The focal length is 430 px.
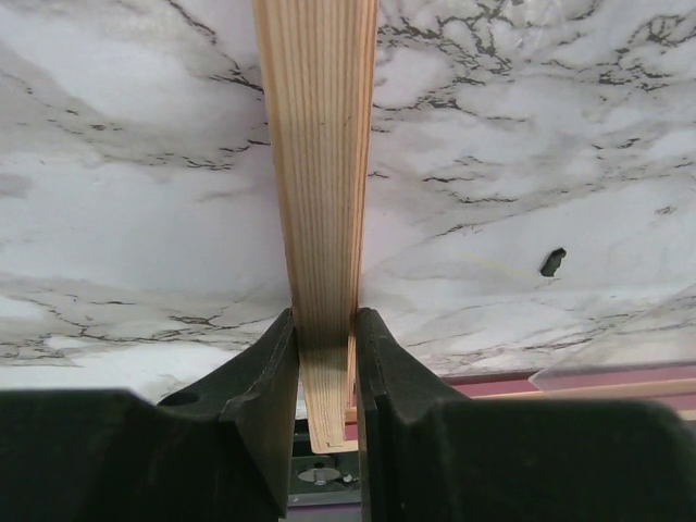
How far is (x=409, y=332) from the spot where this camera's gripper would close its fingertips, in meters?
0.041

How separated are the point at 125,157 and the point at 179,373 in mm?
114

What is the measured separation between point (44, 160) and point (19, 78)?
21 millimetres

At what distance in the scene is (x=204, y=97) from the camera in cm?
9.4

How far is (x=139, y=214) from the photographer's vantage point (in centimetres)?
11.8

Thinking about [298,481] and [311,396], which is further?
[298,481]

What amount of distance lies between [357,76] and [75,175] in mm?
77

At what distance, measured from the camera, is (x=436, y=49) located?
90 mm

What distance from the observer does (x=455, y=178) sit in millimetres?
116

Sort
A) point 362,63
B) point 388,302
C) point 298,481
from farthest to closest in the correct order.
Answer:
point 298,481 → point 388,302 → point 362,63

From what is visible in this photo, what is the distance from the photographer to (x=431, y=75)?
94mm

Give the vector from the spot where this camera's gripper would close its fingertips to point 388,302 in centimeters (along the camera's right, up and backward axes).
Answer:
(2.0, 0.5, -0.9)

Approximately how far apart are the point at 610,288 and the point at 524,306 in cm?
3.3

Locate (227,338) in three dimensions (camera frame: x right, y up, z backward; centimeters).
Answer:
(-4.9, -2.9, -16.9)

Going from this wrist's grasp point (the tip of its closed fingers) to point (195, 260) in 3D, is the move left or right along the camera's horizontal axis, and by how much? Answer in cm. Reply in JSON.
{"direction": "left", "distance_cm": 4.2}

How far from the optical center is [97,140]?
100mm

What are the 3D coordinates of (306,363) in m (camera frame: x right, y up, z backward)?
(-0.015, -0.033, -0.145)

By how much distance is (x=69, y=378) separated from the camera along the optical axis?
185 millimetres

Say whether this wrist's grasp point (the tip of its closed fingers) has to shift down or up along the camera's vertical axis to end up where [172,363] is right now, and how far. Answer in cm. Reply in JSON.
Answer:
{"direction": "down", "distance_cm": 2.3}

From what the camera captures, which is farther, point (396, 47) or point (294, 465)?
point (294, 465)

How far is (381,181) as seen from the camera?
0.377 feet

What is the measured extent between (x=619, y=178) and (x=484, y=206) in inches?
1.52

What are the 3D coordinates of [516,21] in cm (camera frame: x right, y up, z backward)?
(3.4, 5.0, -8.6)

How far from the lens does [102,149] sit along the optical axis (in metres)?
0.101

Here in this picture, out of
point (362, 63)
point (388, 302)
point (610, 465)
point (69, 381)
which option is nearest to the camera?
point (610, 465)

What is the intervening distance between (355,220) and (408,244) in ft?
0.121

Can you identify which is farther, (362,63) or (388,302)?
(388,302)
